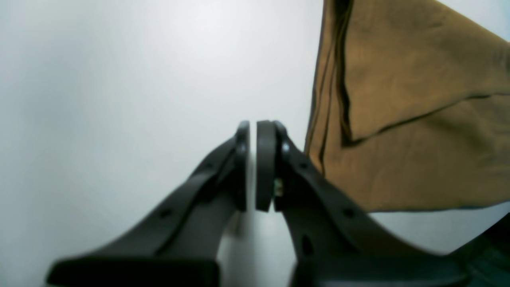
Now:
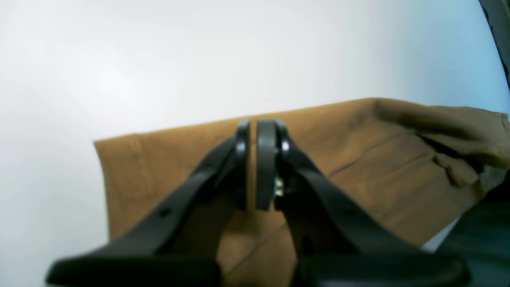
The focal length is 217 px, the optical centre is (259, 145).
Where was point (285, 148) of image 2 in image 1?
on the gripper
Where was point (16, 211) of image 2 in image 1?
[258, 23]
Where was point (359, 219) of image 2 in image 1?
on the gripper
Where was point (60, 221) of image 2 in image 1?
[278, 45]
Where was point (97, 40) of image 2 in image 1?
out of view
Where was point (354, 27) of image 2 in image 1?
out of view
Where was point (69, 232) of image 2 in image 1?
[281, 56]
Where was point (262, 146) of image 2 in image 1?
moved
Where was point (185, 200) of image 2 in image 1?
on the gripper
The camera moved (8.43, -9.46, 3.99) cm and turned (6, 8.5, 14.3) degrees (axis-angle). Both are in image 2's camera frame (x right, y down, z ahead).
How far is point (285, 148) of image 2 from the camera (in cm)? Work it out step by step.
Same point in image 1: it moves with the camera, so can't triangulate
Estimated depth ~ 9.9 cm
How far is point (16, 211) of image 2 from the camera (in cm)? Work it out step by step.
Same point in image 1: (258, 23)
Lens distortion: too large to triangulate
Estimated depth ~ 10.8 cm
